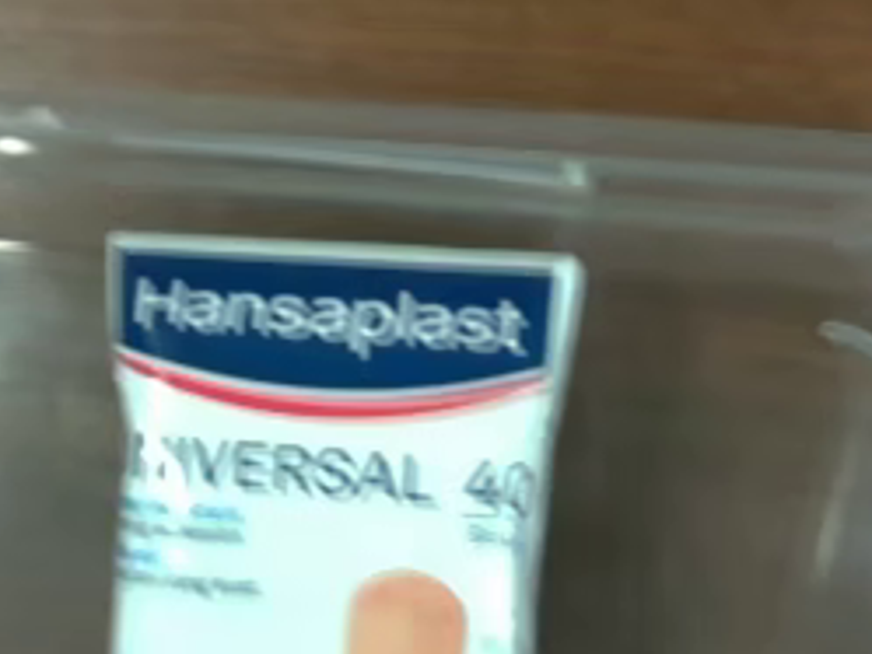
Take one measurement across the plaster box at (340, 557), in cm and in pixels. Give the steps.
Real size ~ 7.0 cm
Opposite edges: (121, 543), (537, 571)
Apparent size = sqrt((537 - 121)**2 + (571 - 543)**2) = 417 px
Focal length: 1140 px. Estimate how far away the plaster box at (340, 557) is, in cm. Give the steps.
Depth = focal length * real size / apparent size = 1140 * 7.0 / 417 = 19.1 cm
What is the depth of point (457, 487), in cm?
18.6
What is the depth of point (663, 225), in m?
0.224
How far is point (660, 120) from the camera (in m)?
0.223
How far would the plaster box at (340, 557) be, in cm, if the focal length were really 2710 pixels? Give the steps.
Depth = focal length * real size / apparent size = 2710 * 7.0 / 417 = 45.5 cm
